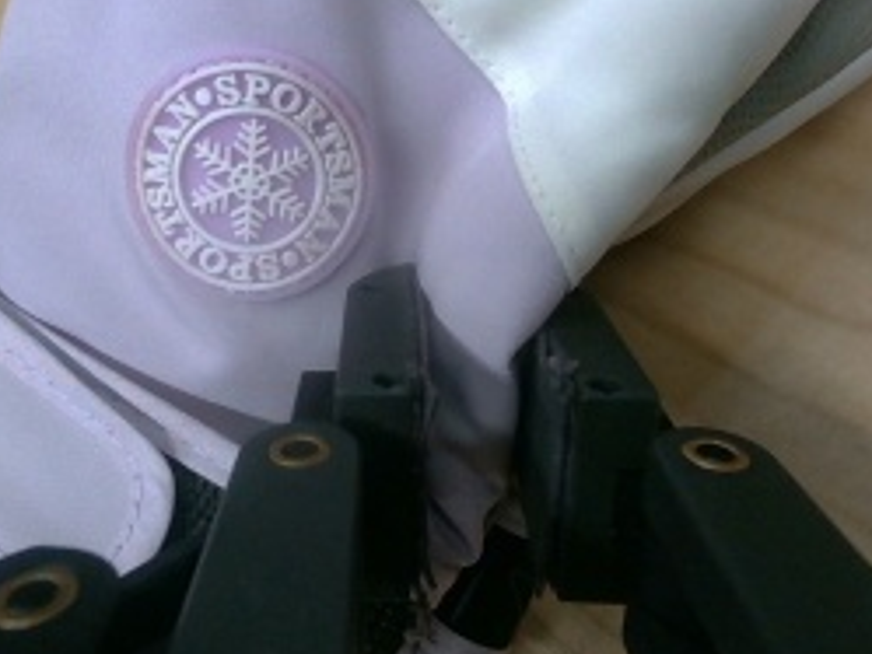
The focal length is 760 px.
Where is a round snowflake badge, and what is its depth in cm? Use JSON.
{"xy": [246, 176], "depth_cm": 8.5}
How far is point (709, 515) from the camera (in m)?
0.06
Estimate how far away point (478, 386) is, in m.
0.09
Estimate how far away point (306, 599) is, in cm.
5.3
